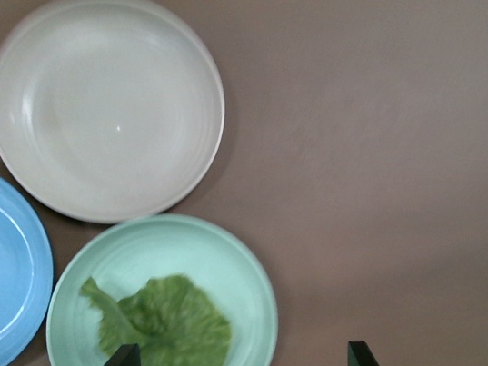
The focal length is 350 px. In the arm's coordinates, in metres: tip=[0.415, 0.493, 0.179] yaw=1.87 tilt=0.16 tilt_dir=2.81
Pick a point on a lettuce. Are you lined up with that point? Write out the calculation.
Lettuce: at (181, 333)
Going straight down, the gripper lands at: (239, 288)
Gap right in the image ≈ -0.053 m
Gap up in the image ≈ -0.041 m
Image right, in the arm's axes = (cos(yaw), sin(yaw)) = (cos(1.87), sin(1.87)) = (-0.295, 0.956)
Image up, in the arm's axes = (-sin(yaw), cos(yaw)) = (-0.956, -0.295)
Move = gap right · image right + gap up · image up = -0.053 · (-0.295, 0.956) + (-0.041) · (-0.956, -0.295) = (0.055, -0.039) m
Goal = tip + move = (0.415, 0.493) + (0.055, -0.039) = (0.470, 0.454) m
Distance to move = √(0.055² + (-0.039)²) = 0.067 m
Lined up (within 0.02 m)? 0.067 ≥ 0.02, so no
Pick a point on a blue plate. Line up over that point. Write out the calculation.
Blue plate: at (14, 250)
Going straight down, the gripper lands at: (239, 288)
Gap right in the image ≈ -0.203 m
Gap up in the image ≈ 0.037 m
Image right, in the arm's axes = (cos(yaw), sin(yaw)) = (cos(1.87), sin(1.87)) = (-0.295, 0.956)
Image up, in the arm's axes = (-sin(yaw), cos(yaw)) = (-0.956, -0.295)
Move = gap right · image right + gap up · image up = -0.203 · (-0.295, 0.956) + 0.037 · (-0.956, -0.295) = (0.025, -0.205) m
Goal = tip + move = (0.415, 0.493) + (0.025, -0.205) = (0.440, 0.288) m
Distance to move = √(0.025² + (-0.205)²) = 0.207 m
Lined up to begin with (within 0.02 m)? 0.207 ≥ 0.02, so no
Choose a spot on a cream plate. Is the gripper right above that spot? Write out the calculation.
Cream plate: at (106, 100)
Going straight down, the gripper lands at: (239, 288)
Gap right in the image ≈ -0.120 m
Gap up in the image ≈ 0.174 m
Image right, in the arm's axes = (cos(yaw), sin(yaw)) = (cos(1.87), sin(1.87)) = (-0.295, 0.956)
Image up, in the arm's axes = (-sin(yaw), cos(yaw)) = (-0.956, -0.295)
Move = gap right · image right + gap up · image up = -0.120 · (-0.295, 0.956) + 0.174 · (-0.956, -0.295) = (-0.131, -0.166) m
Goal = tip + move = (0.415, 0.493) + (-0.131, -0.166) = (0.284, 0.327) m
Distance to move = √((-0.131)² + (-0.166)²) = 0.211 m
Lined up (within 0.02 m)? 0.211 ≥ 0.02, so no
